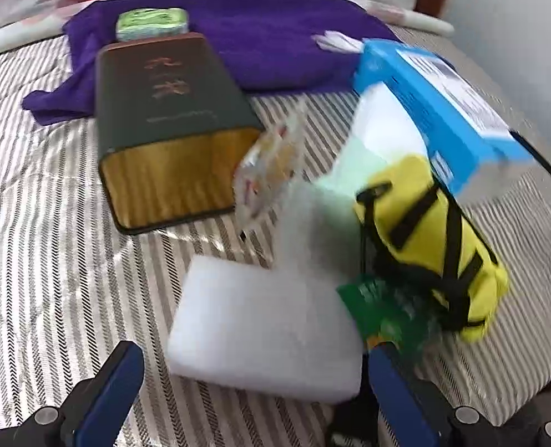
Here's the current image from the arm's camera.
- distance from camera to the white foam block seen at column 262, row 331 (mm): 127
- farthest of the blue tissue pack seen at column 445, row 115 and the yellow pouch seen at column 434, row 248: blue tissue pack
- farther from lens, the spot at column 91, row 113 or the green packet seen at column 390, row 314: spot at column 91, row 113
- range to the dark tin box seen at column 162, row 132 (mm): 139
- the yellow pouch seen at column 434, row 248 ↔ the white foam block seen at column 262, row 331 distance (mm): 92
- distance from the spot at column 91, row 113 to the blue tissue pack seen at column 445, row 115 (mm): 262
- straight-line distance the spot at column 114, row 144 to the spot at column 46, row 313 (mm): 93
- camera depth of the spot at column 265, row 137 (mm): 153
